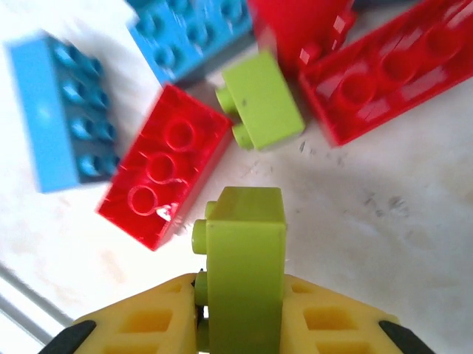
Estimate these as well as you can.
The blue lego at [63, 97]: how wide?
=> 0.036 m
How far is the blue lego at [63, 97] from the blue brick at [178, 35]?
=> 0.054 m
real length of the blue lego at [63, 97]?
=> 0.062 m
